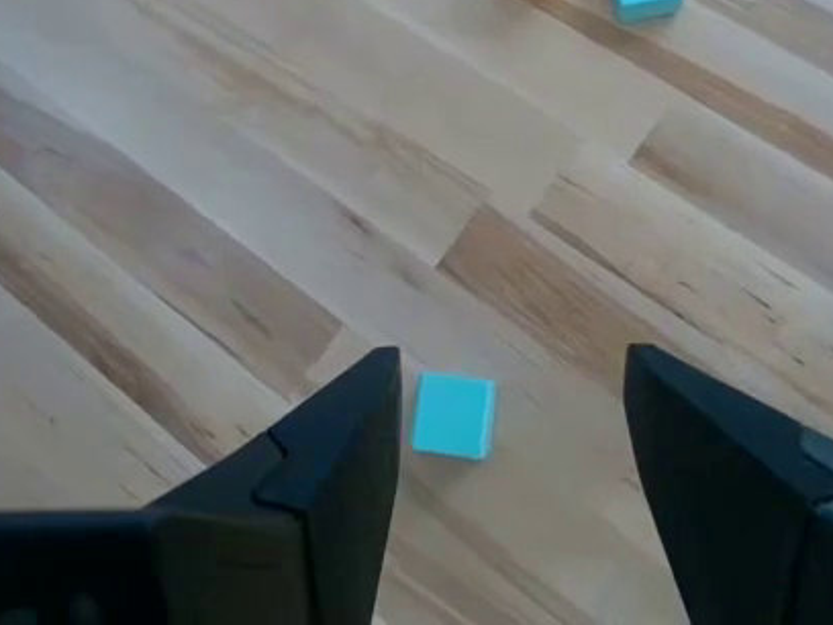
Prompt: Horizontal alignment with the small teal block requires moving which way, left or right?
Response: left

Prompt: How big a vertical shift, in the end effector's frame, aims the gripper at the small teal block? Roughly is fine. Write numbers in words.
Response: down: nine centimetres

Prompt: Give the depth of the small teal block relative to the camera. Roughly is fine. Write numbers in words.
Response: twenty-six centimetres

